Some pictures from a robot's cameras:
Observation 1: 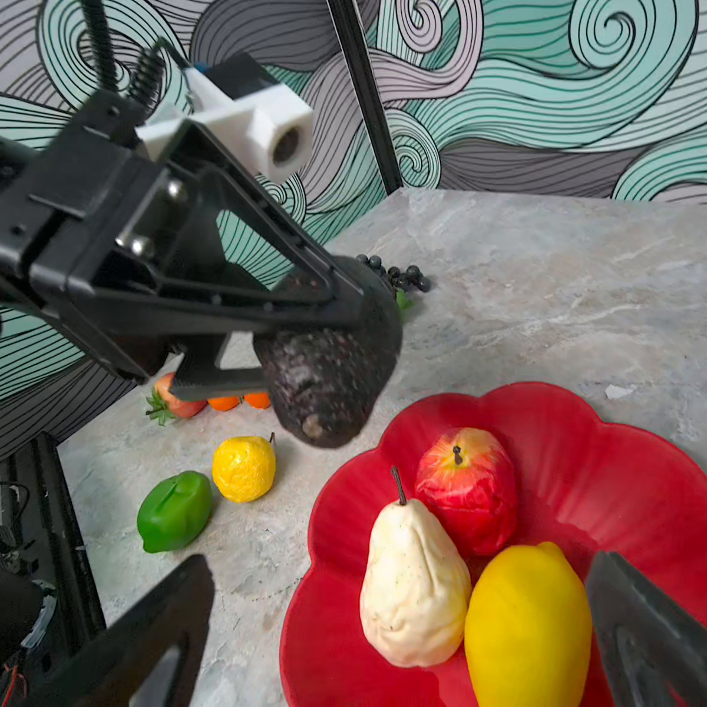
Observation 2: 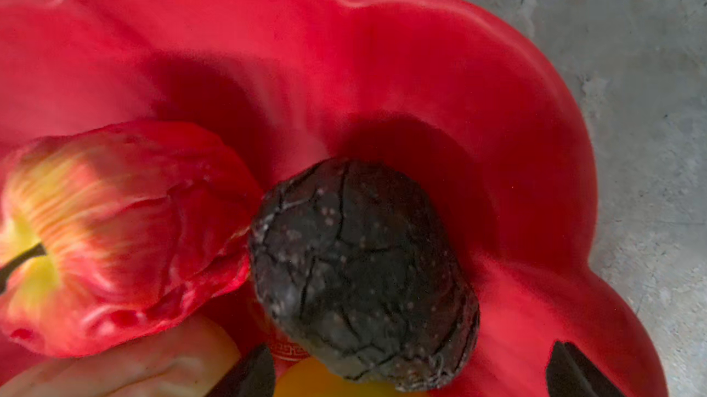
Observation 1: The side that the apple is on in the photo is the right.
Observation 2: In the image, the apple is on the left.
